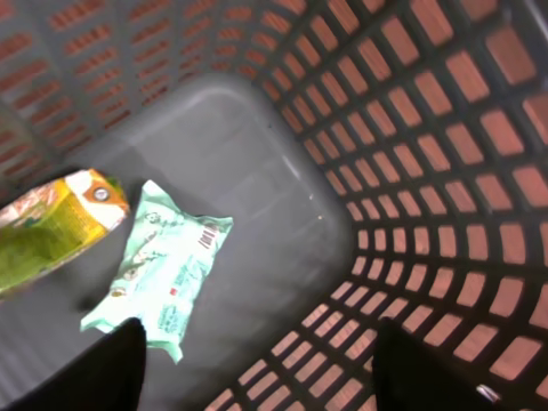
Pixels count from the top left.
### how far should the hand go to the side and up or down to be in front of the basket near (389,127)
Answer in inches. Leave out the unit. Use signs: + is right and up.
3.7, 0.4

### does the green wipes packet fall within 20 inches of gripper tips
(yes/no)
Yes.

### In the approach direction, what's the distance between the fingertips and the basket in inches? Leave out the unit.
7.0

